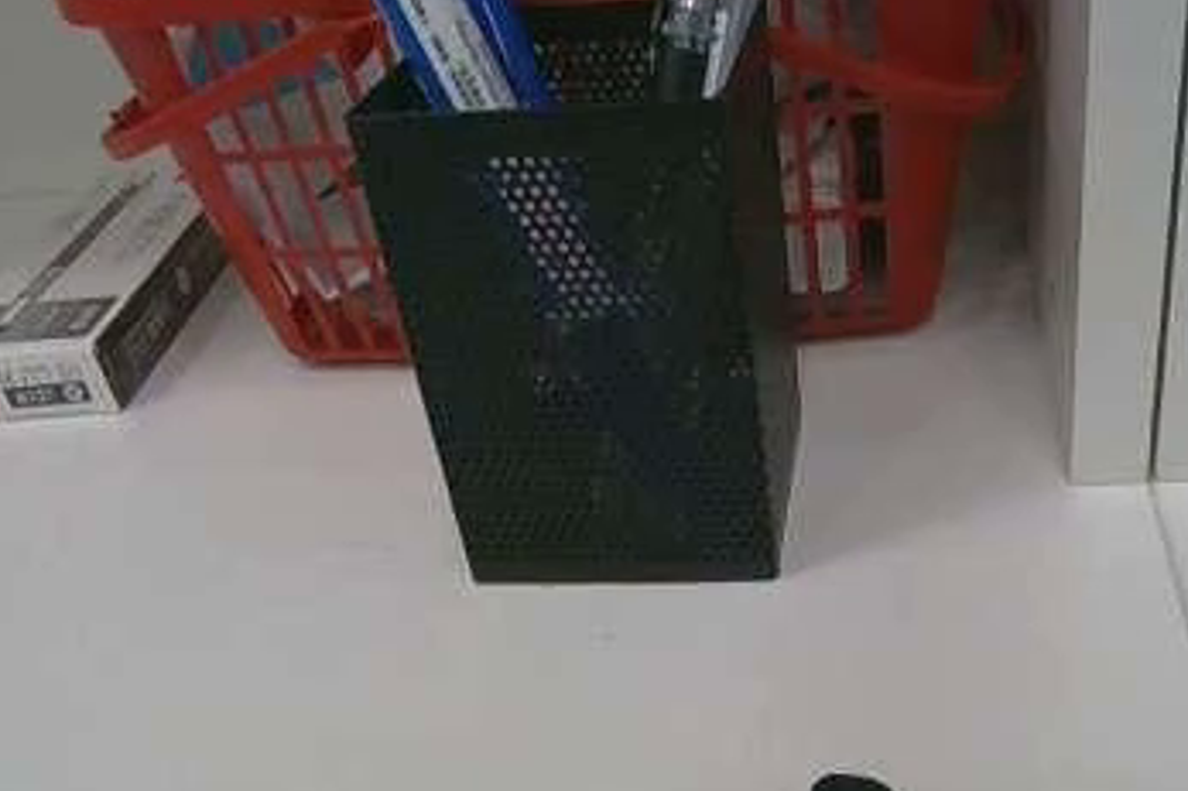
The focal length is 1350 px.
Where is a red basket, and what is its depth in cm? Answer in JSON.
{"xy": [234, 11], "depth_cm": 31.3}
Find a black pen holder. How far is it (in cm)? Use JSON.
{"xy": [583, 251], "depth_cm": 25.7}
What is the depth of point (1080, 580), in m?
0.29
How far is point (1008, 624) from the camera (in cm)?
28.3
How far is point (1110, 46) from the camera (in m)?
0.26
